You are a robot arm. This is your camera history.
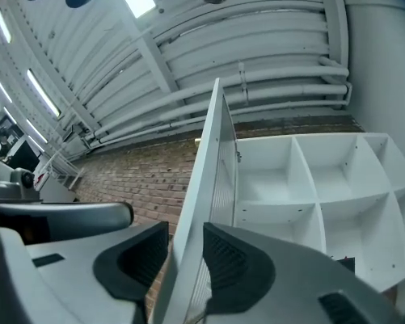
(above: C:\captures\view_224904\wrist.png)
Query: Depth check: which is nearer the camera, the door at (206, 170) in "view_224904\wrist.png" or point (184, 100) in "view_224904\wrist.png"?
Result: the door at (206, 170) in "view_224904\wrist.png"
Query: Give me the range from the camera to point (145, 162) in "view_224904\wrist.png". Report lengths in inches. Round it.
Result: 49 in
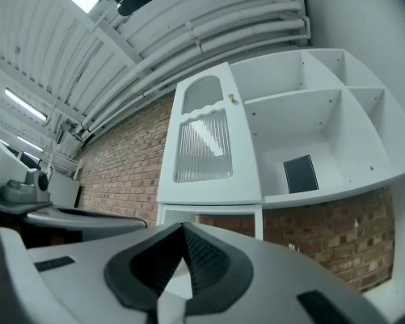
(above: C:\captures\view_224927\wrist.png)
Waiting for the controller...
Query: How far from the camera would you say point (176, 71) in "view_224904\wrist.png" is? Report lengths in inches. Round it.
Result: 47 in
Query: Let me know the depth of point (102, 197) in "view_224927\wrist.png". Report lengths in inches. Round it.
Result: 41 in
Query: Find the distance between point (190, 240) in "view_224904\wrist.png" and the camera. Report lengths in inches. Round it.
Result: 4 in
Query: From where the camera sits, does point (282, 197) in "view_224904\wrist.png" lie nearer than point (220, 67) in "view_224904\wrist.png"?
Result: yes
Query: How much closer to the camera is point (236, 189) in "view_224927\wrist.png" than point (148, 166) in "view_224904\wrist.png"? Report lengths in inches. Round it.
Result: 35 in
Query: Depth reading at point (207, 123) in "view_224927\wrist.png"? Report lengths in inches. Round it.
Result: 16 in
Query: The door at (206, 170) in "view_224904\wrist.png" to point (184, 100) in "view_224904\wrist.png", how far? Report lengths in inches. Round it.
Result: 61 in
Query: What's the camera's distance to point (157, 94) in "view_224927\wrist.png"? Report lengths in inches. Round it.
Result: 54 in
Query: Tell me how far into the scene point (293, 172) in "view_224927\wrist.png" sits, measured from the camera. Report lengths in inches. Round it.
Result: 13 in
